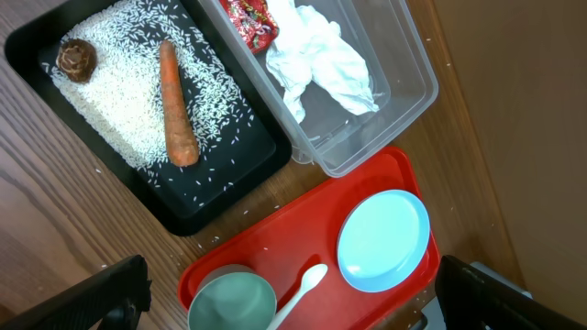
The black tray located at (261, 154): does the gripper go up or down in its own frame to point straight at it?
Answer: To aim directly at the black tray located at (261, 154), the end effector must shift, in its own frame, down.
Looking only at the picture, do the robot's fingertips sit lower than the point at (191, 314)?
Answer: No.
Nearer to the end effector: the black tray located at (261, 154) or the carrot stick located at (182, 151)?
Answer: From the fingertips, the nearer of the carrot stick and the black tray is the carrot stick.
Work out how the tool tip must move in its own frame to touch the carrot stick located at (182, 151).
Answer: In the end effector's frame, the offset from the fingertips to the carrot stick located at (182, 151) is 0.130 m to the left, 0.064 m down and 0.244 m forward.
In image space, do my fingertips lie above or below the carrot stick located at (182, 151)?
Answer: In the photo, the fingertips are below the carrot stick located at (182, 151).
